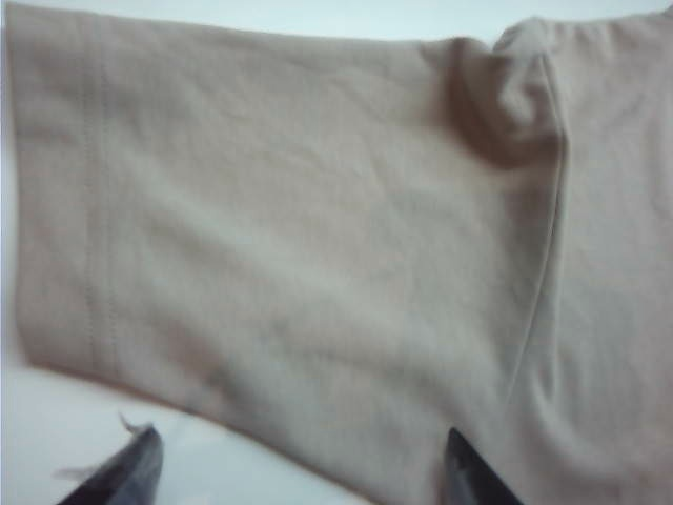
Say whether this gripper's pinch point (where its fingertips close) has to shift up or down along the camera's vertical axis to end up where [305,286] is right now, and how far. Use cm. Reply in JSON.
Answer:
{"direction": "up", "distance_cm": 2.5}

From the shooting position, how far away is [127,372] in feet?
0.512

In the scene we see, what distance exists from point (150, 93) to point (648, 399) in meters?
0.269

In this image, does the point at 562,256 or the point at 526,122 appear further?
the point at 562,256

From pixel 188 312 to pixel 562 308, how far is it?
0.560 feet

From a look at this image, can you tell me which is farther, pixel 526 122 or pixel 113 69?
pixel 526 122

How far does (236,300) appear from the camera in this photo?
0.173 meters

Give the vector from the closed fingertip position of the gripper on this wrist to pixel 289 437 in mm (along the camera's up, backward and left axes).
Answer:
(-28, -78, 11)

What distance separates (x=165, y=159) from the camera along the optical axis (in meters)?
0.172

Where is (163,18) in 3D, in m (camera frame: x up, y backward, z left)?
(0.089, -0.181, 0.068)

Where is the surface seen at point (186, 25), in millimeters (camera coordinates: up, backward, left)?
(86, -182, 60)

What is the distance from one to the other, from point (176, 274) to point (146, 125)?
0.177 ft

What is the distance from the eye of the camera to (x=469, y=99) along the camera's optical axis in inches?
8.60

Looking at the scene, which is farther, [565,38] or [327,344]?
[565,38]

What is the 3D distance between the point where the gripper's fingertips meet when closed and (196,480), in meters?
0.085

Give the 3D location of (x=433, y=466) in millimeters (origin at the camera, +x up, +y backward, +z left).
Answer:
(-86, -193, -36)

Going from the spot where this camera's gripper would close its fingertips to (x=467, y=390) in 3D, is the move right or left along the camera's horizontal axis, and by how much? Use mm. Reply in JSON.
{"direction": "right", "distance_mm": 61}

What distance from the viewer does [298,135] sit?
193 millimetres

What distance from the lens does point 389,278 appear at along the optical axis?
0.199m

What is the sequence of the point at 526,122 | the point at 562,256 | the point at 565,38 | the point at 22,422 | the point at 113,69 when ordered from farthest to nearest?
1. the point at 565,38
2. the point at 562,256
3. the point at 526,122
4. the point at 113,69
5. the point at 22,422

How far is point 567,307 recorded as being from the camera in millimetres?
231

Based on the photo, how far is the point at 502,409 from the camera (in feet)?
0.678

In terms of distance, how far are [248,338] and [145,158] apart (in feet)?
0.241

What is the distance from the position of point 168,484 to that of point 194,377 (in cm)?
3.4

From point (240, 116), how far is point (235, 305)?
0.073 meters

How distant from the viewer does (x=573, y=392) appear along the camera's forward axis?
8.82 inches

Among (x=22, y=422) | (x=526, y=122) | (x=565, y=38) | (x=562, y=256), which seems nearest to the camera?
(x=22, y=422)
